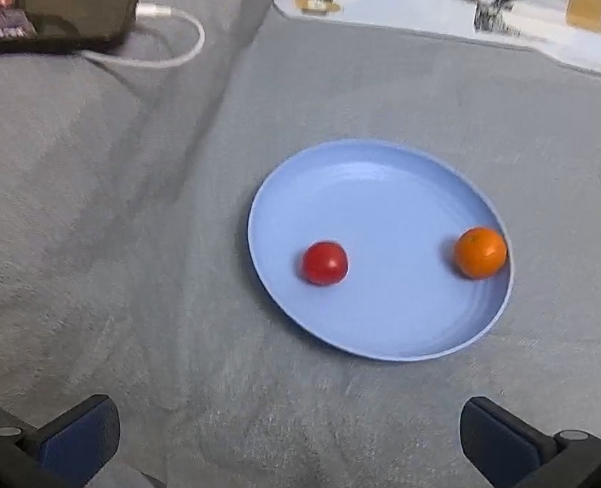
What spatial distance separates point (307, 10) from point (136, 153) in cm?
39.1

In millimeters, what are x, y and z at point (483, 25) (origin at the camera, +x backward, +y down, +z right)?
(-613, -286, 237)

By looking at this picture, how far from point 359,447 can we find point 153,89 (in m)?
0.257

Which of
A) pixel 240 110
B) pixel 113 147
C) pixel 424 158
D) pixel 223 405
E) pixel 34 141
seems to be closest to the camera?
pixel 34 141

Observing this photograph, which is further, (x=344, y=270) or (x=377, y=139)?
(x=377, y=139)

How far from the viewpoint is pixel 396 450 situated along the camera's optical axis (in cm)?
30.3

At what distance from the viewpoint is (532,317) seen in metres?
0.366

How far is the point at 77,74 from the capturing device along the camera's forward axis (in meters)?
0.263

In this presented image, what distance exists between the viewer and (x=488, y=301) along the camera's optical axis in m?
0.354

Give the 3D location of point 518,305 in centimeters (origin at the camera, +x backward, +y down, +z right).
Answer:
(-37.1, 4.5, 16.5)

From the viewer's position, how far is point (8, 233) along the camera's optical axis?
21.1 centimetres

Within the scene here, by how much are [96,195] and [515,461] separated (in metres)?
0.237

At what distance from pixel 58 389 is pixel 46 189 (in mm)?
96

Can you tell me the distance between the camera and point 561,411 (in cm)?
32.1

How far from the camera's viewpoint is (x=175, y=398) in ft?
0.994

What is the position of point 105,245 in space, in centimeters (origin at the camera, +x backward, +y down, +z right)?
(-27.2, 0.0, -10.6)

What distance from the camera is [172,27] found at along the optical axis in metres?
0.305

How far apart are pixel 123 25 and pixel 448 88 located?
0.361 metres

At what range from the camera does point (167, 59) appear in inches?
12.10

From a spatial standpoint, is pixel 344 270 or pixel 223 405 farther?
pixel 344 270

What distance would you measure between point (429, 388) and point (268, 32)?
1.378 ft

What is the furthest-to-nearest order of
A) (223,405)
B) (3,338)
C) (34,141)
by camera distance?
(223,405) → (34,141) → (3,338)

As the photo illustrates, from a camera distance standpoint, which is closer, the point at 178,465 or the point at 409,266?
the point at 178,465
